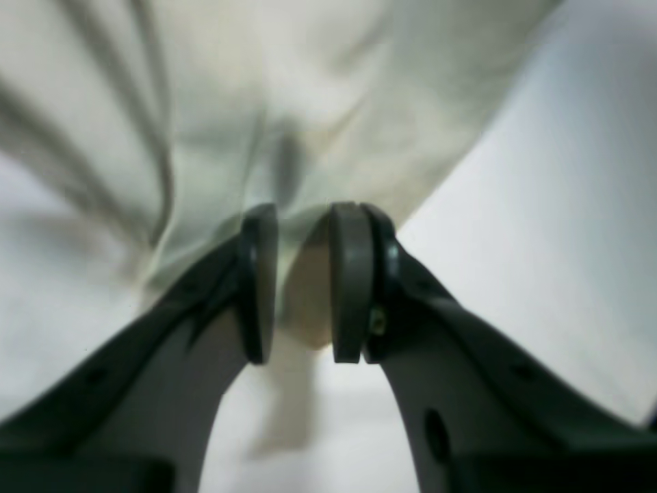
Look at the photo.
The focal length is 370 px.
(1) Does the T-shirt located at 278,89 lie beyond 5 centimetres of the camera?
Solution: Yep
(2) For the log: distance between the spot at pixel 588,237 and the T-shirt located at 278,89?
Solution: ~13.9 centimetres
(3) How far from the camera would you say the spot at pixel 537,102 is?
Solution: ~15.0 centimetres
(4) What distance is the spot at pixel 405,263 from the camera at?
Solution: ~9.3 centimetres
(5) is the spot at pixel 528,218 closer than 27 centimetres to the camera
Solution: Yep
